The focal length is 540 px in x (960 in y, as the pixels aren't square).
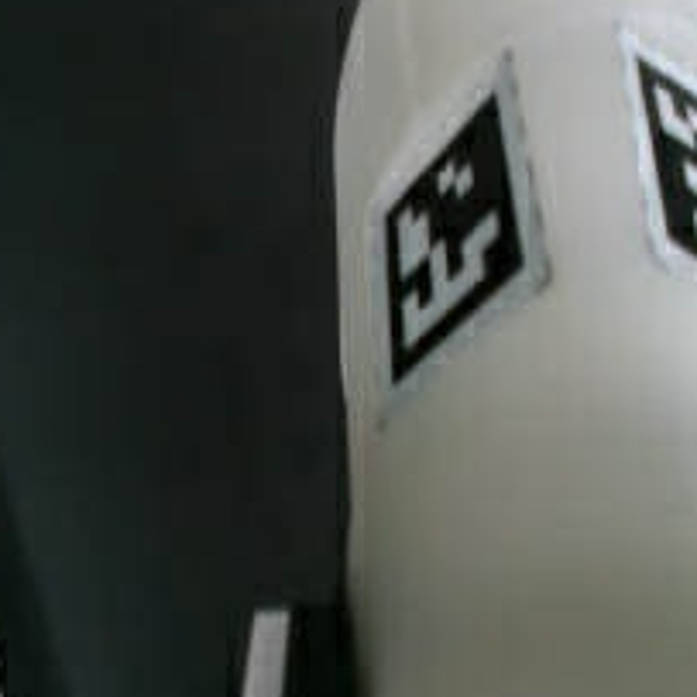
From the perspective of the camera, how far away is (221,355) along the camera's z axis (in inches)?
11.31

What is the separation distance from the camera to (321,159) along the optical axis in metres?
0.282

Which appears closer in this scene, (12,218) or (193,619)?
(12,218)

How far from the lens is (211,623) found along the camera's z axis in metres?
0.303

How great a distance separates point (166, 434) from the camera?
28.9cm

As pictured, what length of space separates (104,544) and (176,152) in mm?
125

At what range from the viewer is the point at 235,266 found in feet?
0.929

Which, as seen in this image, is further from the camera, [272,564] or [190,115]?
[272,564]

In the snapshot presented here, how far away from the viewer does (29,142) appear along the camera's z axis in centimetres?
26.7

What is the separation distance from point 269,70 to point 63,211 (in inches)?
4.36

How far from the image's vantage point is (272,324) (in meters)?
0.288

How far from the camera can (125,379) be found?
28.4 centimetres

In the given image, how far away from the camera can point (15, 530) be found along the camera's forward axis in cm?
28.7

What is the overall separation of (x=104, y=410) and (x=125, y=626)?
0.229 feet

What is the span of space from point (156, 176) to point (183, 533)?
10.8 centimetres

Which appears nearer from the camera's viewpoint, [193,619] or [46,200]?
[46,200]

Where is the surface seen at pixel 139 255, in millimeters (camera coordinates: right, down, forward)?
(-107, -27, 278)

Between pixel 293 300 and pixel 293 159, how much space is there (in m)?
0.041

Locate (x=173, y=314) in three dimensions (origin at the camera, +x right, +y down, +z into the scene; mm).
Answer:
(-91, -10, 283)

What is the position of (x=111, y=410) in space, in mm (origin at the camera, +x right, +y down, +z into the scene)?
(-125, 18, 285)

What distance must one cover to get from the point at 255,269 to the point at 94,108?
0.295ft
